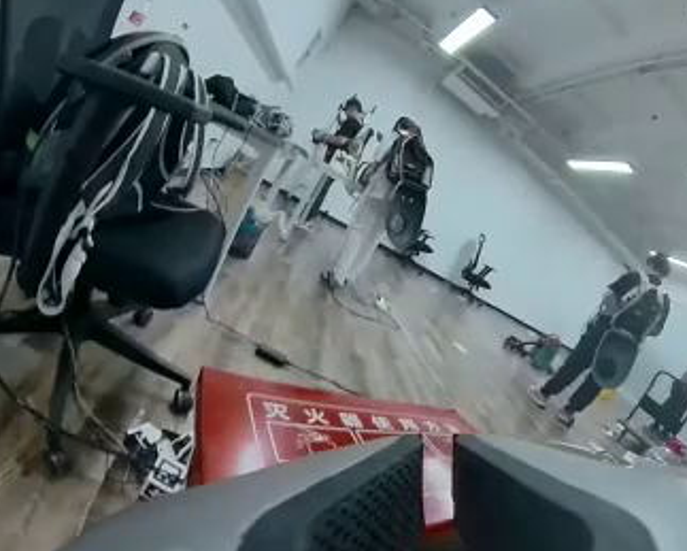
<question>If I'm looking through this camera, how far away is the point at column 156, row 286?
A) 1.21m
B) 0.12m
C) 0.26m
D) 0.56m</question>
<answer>D) 0.56m</answer>
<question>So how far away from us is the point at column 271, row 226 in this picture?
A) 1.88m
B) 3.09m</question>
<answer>B) 3.09m</answer>
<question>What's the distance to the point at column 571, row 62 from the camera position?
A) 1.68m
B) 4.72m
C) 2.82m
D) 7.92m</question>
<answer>C) 2.82m</answer>
